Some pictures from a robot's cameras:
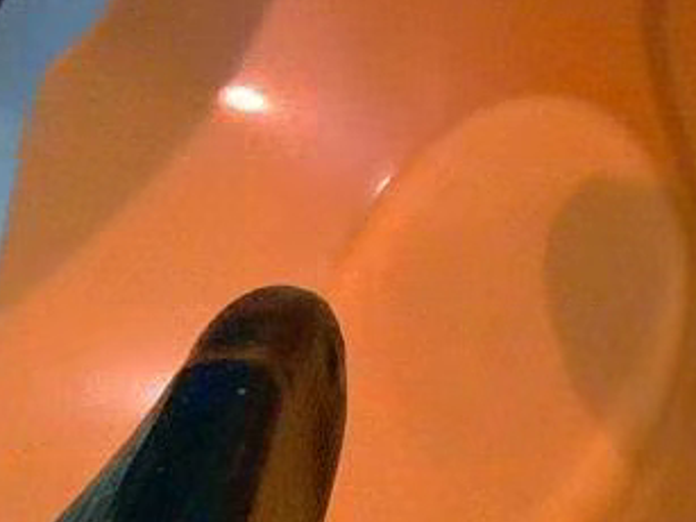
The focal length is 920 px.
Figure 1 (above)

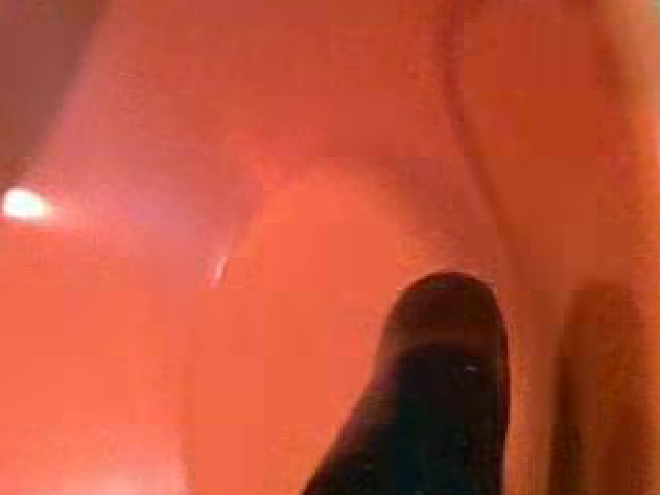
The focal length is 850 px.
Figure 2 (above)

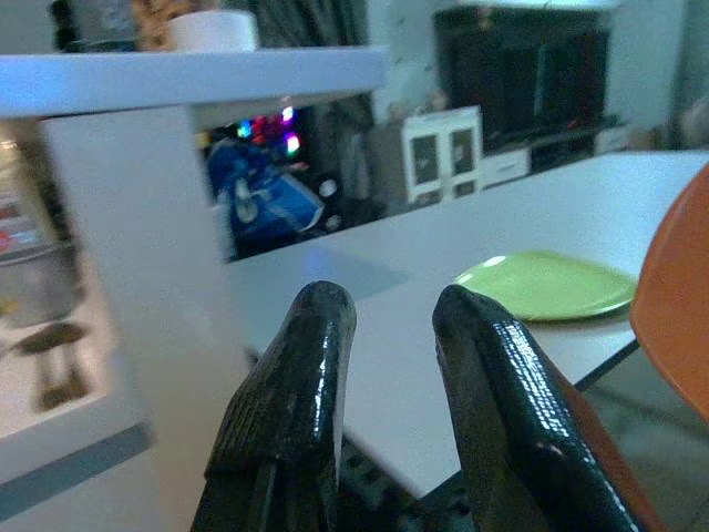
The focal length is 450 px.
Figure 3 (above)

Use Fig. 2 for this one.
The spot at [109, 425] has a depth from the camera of 18 cm.
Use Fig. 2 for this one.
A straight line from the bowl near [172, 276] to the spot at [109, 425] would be 3 cm long.
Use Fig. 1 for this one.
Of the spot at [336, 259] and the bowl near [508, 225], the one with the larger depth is the spot at [336, 259].
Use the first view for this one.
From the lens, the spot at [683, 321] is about 12 cm away.
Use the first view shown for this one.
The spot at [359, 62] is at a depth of 19 cm.
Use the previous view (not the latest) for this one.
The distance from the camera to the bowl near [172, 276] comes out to 18 cm.
